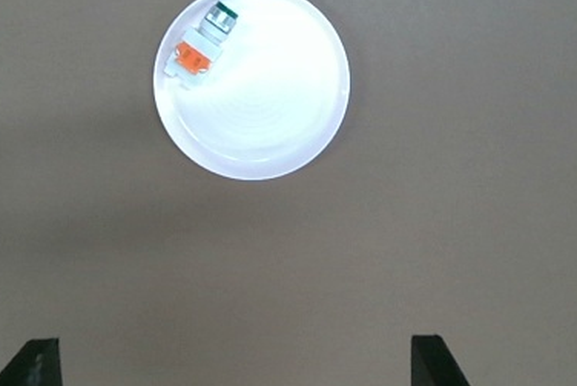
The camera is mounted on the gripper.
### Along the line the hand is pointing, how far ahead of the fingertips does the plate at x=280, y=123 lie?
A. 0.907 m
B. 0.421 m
B

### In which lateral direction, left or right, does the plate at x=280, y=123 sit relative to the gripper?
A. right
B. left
A

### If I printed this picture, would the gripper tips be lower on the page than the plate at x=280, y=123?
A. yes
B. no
A

